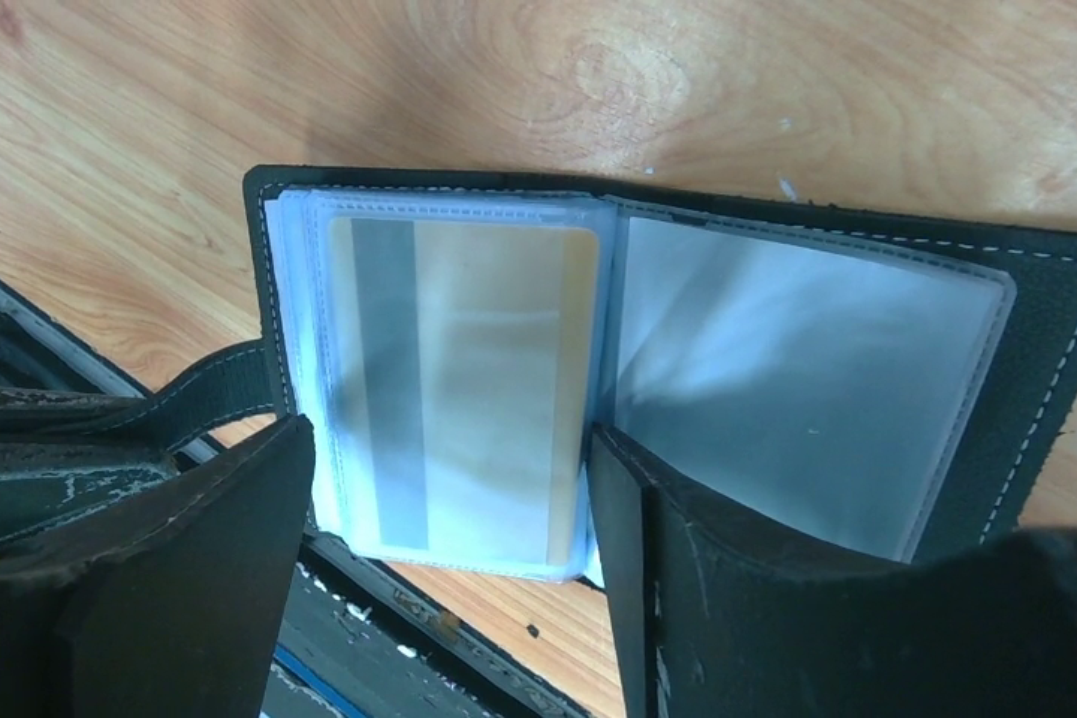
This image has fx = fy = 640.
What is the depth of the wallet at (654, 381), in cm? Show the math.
Physical size ≈ 15.2 cm
Edge pixels: (268, 365), (1073, 399)
Size in the image = √((1073 − 268)² + (399 − 365)²) = 806 px
Distance = focal length × physical size ÷ size in the image = 640 × 15.2 ÷ 806 = 12.1 cm
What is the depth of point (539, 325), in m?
0.130
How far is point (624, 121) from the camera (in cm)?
12.1
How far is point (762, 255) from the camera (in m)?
0.113
